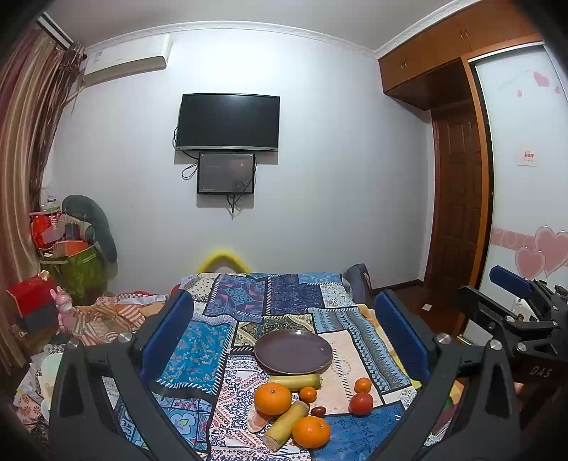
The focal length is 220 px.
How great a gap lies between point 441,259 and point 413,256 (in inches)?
13.30

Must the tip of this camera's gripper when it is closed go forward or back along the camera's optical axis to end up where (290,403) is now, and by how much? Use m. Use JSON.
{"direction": "forward", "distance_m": 0.161}

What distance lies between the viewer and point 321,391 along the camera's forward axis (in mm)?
359

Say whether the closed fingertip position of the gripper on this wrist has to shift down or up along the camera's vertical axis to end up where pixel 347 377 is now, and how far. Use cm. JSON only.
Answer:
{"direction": "down", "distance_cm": 30.8}

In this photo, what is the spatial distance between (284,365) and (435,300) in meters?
2.110

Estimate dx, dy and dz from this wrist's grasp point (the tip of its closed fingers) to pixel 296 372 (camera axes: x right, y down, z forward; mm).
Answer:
(26, 277, 268)

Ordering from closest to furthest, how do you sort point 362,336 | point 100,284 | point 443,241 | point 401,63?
point 362,336, point 100,284, point 401,63, point 443,241

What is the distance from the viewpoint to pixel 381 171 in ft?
5.952

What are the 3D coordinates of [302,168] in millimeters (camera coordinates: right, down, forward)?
(136, -460, 1625)

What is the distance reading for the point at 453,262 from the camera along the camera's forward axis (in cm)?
169.8

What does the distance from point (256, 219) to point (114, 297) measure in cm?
109.9

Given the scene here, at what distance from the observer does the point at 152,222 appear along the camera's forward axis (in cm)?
139.6

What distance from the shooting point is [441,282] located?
5.994 ft

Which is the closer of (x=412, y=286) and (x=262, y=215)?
(x=262, y=215)

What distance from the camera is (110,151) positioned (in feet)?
3.977

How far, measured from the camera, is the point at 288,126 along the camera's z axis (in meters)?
1.547

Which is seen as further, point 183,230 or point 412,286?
point 412,286

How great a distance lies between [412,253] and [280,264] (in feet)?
4.831

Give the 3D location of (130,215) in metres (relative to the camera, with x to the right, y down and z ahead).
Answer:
(-1.155, -0.100, 1.337)

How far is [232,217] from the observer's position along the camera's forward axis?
1550 mm

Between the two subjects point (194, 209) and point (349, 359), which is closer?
point (349, 359)

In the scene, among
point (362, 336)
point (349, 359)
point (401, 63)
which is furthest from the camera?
point (401, 63)

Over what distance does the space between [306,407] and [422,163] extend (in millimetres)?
2432

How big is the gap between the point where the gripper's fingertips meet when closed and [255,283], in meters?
0.756

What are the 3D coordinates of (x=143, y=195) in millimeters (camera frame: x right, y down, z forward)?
(-1036, -241, 1350)

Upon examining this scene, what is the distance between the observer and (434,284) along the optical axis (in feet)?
6.292

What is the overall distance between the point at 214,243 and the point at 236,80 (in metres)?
1.277
